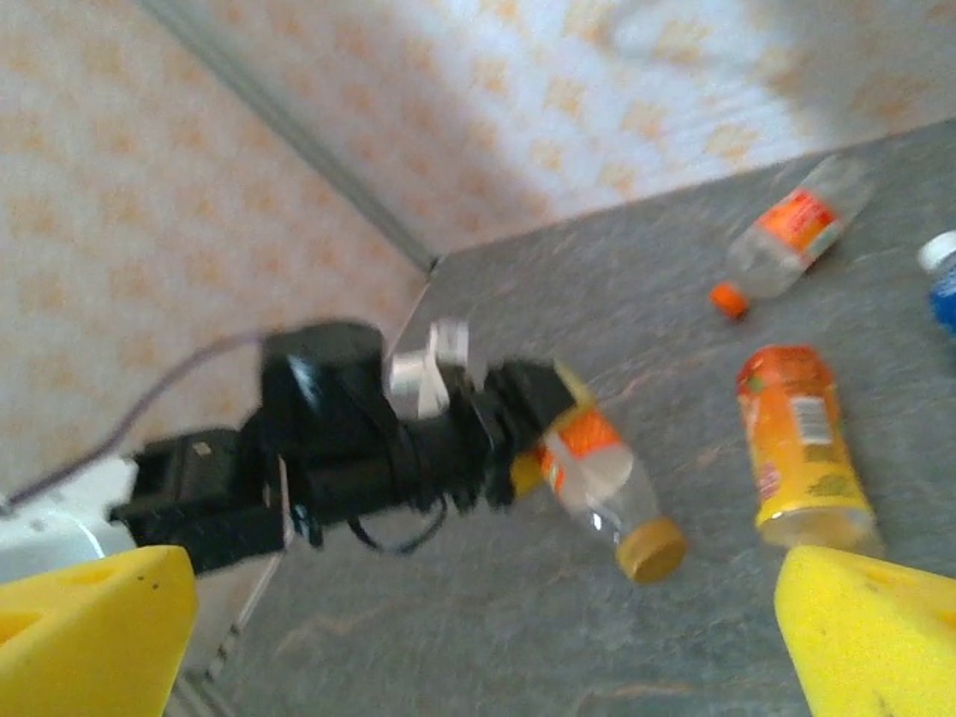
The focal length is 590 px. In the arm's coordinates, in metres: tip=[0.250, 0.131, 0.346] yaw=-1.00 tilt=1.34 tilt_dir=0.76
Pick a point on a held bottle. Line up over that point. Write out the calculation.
Held bottle: at (605, 474)
Spot straight below the gripper: below the picture
Offset right in the picture: about -0.074 m
Offset up in the picture: about 0.175 m
Picture right, in the arm's axes = (cos(yaw), sin(yaw)) = (cos(-1.00), sin(-1.00)) = (0.540, -0.841)
Picture up, in the arm's axes = (-sin(yaw), cos(yaw)) = (0.841, 0.540)
Move = offset right * picture right + offset up * picture up = -0.074 * (0.540, -0.841) + 0.175 * (0.841, 0.540) = (0.107, 0.157) m
Target = tip + move = (0.250, 0.131) + (0.107, 0.157) = (0.357, 0.288) m
Length of the move = sqrt(0.107^2 + 0.157^2) = 0.190 m
Lined up before moving (within 0.02 m)? 0.190 >= 0.02, so no
